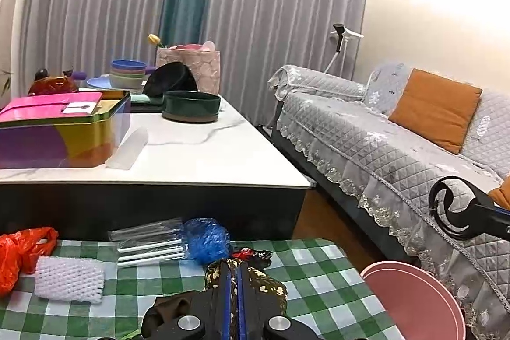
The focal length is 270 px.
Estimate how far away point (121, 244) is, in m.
0.345
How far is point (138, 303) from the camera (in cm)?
28.2
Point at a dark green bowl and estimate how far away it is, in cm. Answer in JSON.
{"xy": [182, 106], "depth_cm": 57.2}
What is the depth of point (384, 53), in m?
1.677
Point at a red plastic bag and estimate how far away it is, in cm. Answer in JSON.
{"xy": [19, 248], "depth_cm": 25.5}
